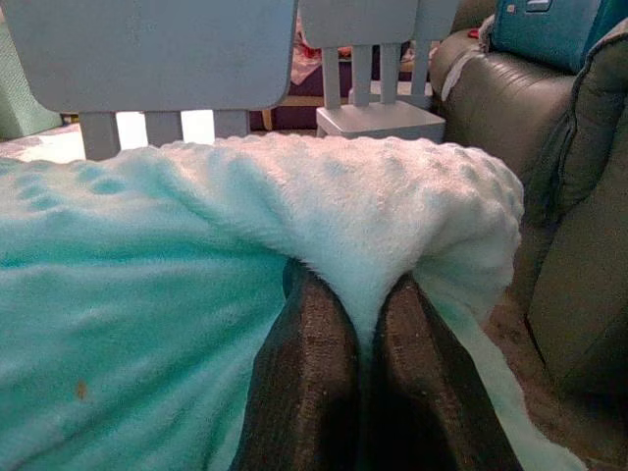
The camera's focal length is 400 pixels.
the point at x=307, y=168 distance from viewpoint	10.0 cm
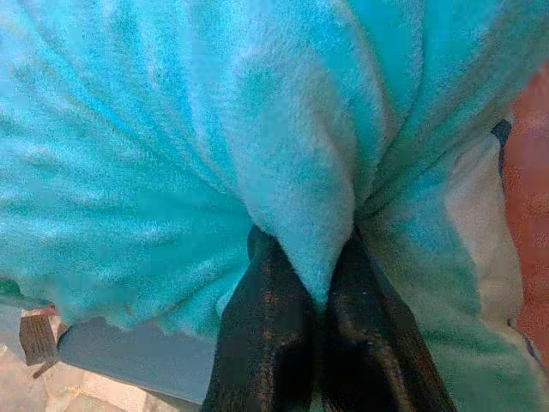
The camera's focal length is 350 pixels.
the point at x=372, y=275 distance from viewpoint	6.5 cm
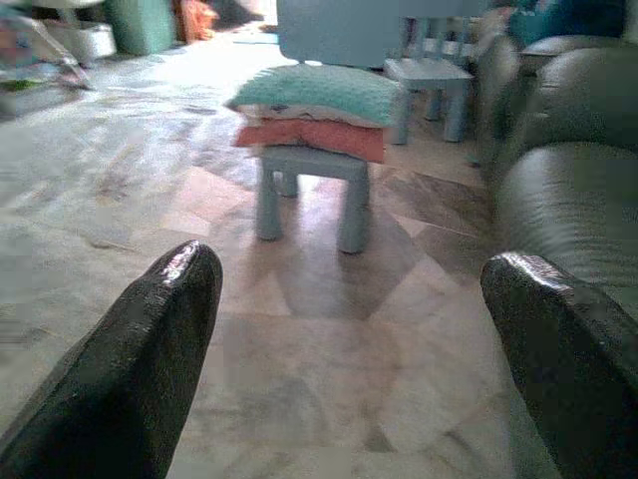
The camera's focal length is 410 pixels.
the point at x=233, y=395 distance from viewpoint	91.3 cm
